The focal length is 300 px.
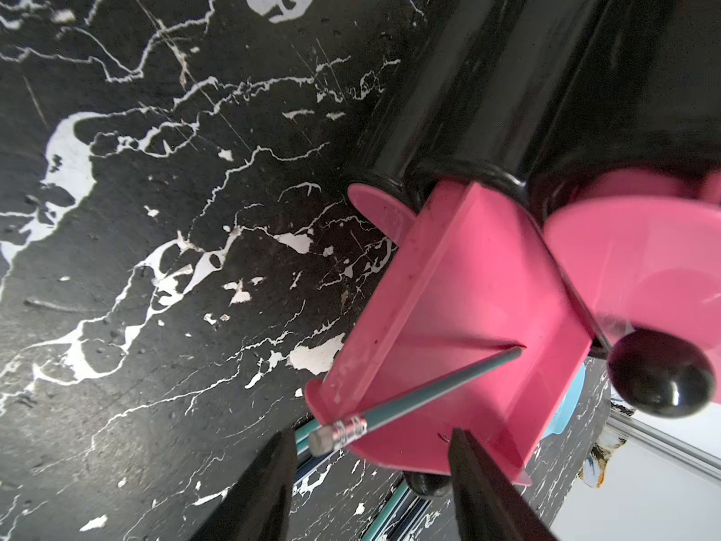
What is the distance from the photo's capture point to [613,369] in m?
0.121

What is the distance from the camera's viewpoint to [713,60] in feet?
0.243

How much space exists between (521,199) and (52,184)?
18.2 centimetres

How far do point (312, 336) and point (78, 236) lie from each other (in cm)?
12.3

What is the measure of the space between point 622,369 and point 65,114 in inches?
9.50

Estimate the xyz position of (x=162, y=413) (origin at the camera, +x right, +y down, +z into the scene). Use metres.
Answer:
(-0.103, 0.070, 0.162)

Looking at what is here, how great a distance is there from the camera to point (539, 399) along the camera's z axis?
8.39 inches

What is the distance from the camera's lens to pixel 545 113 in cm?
10.9

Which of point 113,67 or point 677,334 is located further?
point 113,67

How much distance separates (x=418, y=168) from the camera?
0.429ft

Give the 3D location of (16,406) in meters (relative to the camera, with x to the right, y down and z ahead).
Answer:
(-0.143, 0.053, 0.132)

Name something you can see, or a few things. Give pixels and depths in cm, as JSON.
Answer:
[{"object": "teal pencil", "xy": [422, 393], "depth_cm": 12.2}]

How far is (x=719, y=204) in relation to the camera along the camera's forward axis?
0.213 ft

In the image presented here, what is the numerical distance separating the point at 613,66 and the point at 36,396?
25.1 cm

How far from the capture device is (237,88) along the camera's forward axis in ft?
0.507

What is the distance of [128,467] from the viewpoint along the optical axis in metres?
0.158

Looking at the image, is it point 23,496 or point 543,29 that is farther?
point 23,496
